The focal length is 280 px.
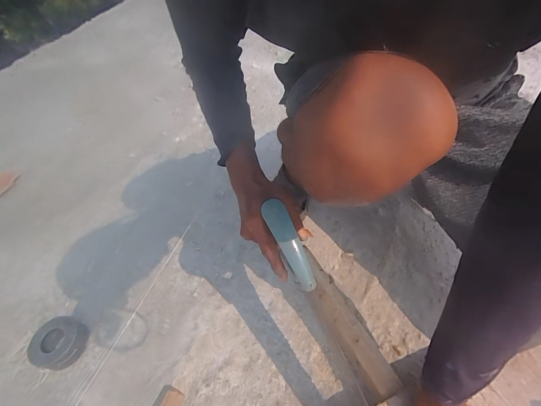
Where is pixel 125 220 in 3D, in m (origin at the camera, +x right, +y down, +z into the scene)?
(-0.383, 0.045, 0.741)

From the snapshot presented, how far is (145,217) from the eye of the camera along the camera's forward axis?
0.738 metres

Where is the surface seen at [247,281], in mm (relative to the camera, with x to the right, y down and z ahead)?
(-49, 170, 612)

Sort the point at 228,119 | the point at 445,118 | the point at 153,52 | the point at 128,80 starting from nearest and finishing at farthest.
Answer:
1. the point at 445,118
2. the point at 228,119
3. the point at 128,80
4. the point at 153,52

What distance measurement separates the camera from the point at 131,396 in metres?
0.490

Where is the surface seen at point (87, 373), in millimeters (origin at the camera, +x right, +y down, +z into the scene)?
(-340, 318, 524)

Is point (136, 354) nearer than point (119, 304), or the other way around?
point (136, 354)

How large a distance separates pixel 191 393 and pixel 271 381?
13.9cm

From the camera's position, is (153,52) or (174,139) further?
(153,52)

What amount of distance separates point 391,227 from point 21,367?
0.813 m

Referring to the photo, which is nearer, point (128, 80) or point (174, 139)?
point (174, 139)

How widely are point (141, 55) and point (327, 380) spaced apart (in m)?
1.347

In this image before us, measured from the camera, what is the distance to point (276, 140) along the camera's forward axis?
0.974 metres

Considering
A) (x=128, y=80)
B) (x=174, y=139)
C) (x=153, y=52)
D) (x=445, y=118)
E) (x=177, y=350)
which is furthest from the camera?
(x=153, y=52)

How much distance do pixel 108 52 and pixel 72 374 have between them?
1.103 meters

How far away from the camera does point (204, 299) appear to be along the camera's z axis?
590 millimetres

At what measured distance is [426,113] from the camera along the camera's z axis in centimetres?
18.8

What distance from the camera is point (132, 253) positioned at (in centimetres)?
67.0

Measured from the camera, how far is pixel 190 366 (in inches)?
20.10

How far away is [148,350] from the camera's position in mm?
535

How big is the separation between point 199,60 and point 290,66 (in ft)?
0.661

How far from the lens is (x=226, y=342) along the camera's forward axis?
53.9cm

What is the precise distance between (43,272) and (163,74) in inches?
37.18
